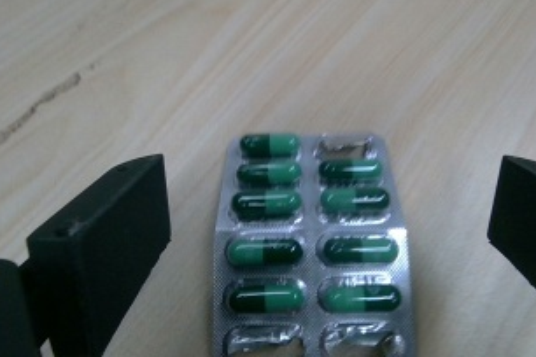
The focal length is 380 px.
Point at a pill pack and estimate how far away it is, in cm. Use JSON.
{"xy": [312, 286], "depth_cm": 11.3}
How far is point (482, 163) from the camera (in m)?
0.139
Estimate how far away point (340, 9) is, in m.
0.176
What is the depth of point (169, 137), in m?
0.147
